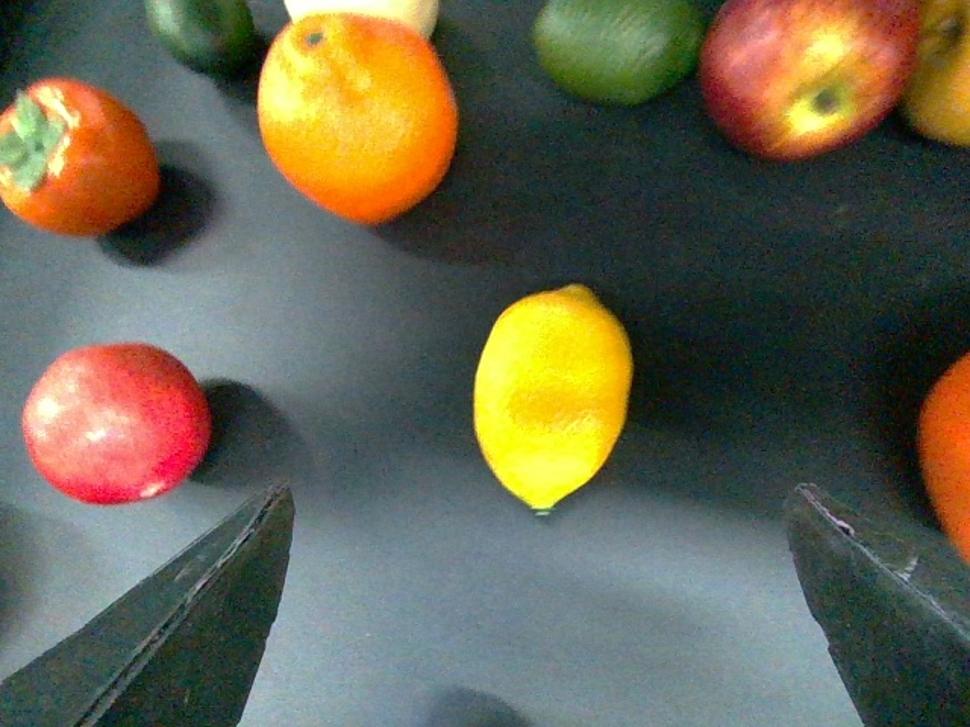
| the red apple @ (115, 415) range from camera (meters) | 0.27 |
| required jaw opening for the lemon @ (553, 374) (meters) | 0.06 |
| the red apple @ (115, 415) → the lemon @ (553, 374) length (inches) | 8 |
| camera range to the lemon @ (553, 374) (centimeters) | 23 |
